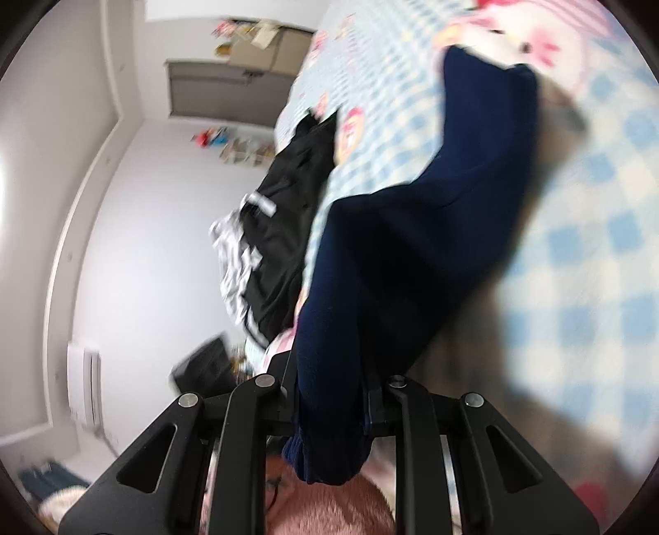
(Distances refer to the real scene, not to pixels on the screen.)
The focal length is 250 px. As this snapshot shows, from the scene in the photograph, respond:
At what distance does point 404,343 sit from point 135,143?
3.608 meters

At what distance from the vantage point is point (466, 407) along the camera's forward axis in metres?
0.063

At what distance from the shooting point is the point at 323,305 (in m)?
0.086

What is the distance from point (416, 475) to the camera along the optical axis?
0.040 metres

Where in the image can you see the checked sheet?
(584, 246)

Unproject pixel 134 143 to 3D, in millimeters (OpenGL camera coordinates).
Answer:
(-2447, 1585, -2214)

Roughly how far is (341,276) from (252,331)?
46.4 cm

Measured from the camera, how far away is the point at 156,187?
7.127 feet

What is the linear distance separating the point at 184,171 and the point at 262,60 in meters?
1.462

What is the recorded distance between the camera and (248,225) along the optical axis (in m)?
0.570

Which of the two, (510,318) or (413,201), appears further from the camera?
(413,201)

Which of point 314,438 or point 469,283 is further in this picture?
point 469,283

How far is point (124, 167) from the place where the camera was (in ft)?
6.915

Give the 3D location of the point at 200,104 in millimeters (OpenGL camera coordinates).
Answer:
(-1516, 1952, -2272)

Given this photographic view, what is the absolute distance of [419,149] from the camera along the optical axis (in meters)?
0.175

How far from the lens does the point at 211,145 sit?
8.127 feet

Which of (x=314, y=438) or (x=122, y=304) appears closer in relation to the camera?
(x=314, y=438)

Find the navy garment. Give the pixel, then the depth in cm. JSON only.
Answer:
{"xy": [391, 246], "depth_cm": 11.2}

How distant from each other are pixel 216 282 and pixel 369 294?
2256mm
